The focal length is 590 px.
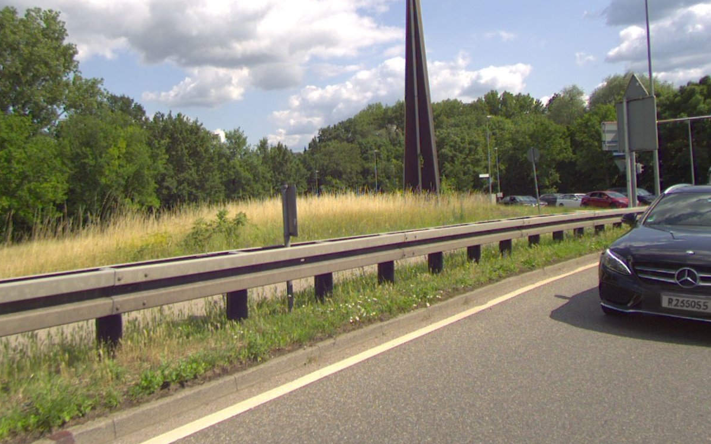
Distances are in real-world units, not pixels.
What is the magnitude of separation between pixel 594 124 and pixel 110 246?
6732 cm

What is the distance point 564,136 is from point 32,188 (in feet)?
199

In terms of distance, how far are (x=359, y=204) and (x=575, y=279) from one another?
956cm

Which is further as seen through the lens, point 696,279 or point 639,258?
point 639,258

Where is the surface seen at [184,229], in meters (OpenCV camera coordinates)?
(-3.97, 0.16, 13.25)

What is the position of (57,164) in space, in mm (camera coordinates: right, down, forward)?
(-26187, -4771, 48648)

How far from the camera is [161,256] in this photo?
38.1 feet

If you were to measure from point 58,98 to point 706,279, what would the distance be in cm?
7376

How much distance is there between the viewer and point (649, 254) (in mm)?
7694

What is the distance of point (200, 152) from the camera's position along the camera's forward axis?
70.0m

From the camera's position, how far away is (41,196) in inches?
1905

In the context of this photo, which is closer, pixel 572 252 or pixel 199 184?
pixel 572 252

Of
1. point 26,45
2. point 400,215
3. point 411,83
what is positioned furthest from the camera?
point 26,45

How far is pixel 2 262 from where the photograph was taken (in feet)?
31.1

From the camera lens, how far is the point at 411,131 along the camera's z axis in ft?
101

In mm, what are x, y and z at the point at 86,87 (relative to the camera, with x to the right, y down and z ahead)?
(-35396, -16888, 72543)

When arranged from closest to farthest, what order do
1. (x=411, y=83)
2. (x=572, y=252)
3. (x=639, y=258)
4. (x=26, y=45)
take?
(x=639, y=258), (x=572, y=252), (x=411, y=83), (x=26, y=45)

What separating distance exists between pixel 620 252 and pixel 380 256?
8.40 ft

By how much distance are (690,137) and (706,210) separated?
6596 cm

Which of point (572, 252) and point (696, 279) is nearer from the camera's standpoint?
point (696, 279)

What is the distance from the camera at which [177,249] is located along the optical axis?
13.0m

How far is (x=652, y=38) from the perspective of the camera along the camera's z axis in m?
22.5

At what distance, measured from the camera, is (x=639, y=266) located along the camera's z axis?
257 inches
